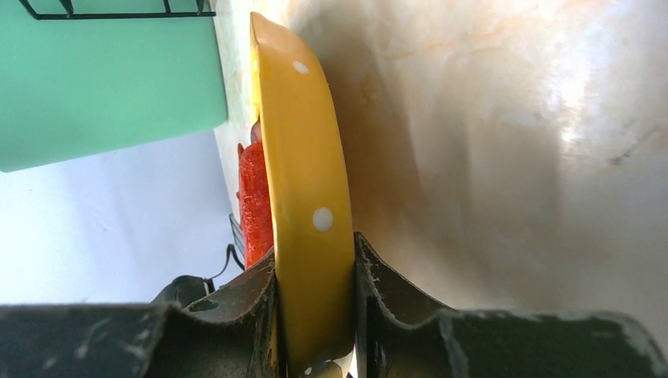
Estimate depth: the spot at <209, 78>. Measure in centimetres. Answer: Roughly 43.3 cm
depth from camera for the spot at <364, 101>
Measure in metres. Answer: Roughly 0.151 m
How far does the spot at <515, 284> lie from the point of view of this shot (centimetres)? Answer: Roughly 9.9 cm
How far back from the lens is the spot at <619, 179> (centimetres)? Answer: Roughly 6.9 cm
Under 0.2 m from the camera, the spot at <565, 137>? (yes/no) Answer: Yes
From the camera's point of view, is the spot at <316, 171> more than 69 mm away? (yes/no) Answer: Yes
